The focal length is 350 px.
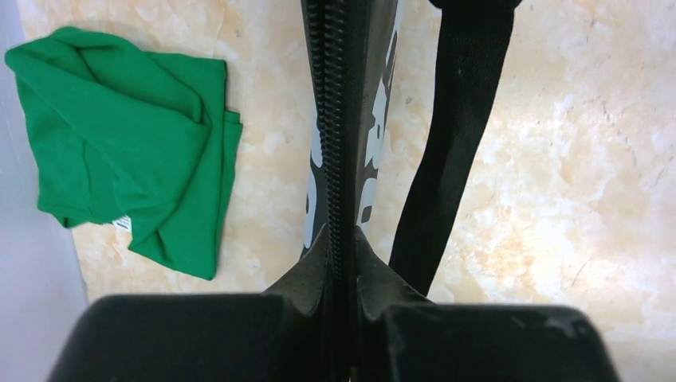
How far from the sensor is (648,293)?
0.25m

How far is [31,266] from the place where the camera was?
408 mm

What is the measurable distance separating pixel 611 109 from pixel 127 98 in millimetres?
372

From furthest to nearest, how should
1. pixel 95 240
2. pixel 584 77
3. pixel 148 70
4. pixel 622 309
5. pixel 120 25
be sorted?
pixel 95 240
pixel 120 25
pixel 148 70
pixel 622 309
pixel 584 77

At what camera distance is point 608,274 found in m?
0.25

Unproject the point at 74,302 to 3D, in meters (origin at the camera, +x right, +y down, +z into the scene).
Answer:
(-0.358, 0.149, 0.453)

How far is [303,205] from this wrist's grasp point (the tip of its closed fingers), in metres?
0.17

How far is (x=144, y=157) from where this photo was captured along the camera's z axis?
30.9cm

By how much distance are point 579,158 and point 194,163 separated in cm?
31.0

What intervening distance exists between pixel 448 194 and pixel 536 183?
2.52 inches

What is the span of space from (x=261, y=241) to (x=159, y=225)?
0.340ft

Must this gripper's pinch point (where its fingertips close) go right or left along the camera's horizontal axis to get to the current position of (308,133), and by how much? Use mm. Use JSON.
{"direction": "left", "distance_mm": 31}

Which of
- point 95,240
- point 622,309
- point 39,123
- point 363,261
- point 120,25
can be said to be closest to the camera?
point 363,261

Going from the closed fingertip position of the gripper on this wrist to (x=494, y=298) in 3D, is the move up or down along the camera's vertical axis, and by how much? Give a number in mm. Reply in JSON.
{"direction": "down", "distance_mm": 70}

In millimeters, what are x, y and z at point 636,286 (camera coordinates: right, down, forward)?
(216, 70, 251)

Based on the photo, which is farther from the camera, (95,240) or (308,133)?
(95,240)

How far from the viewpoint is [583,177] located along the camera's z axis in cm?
24.4

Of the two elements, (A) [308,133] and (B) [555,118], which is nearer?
(B) [555,118]

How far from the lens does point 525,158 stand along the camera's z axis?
253 millimetres

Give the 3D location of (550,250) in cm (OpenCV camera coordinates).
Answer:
(15.9, 4.6, 26.2)

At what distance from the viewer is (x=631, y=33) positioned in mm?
217

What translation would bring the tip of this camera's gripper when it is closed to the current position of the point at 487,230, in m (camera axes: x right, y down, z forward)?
(0.114, 0.012, 0.124)

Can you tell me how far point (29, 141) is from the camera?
0.38 metres

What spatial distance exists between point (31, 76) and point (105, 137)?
3.12 inches

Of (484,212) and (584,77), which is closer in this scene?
(584,77)

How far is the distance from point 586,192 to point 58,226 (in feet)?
1.85

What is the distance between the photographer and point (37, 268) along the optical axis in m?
0.41
